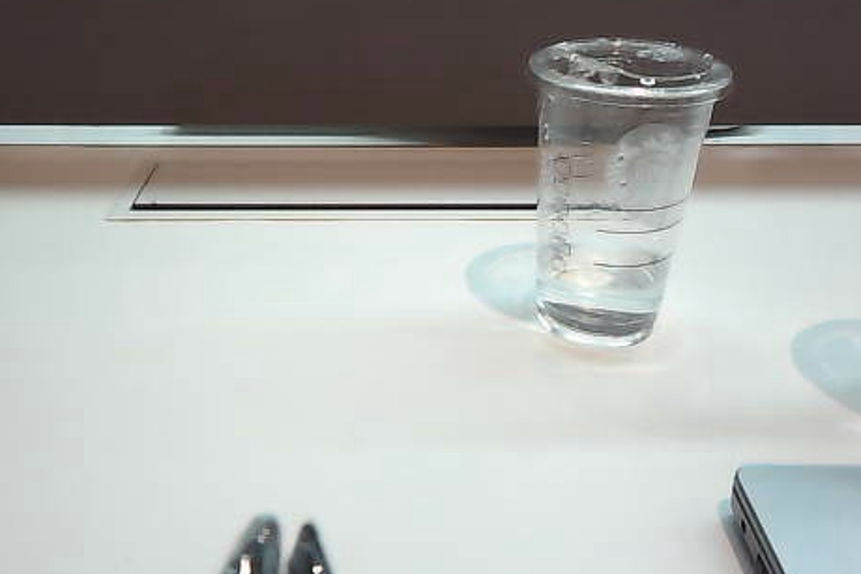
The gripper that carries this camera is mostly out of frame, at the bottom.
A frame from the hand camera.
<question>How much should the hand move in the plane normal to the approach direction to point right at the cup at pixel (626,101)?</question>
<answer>right by 12.7 cm, down by 6.7 cm</answer>
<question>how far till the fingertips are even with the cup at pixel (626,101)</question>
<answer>31.2 cm</answer>
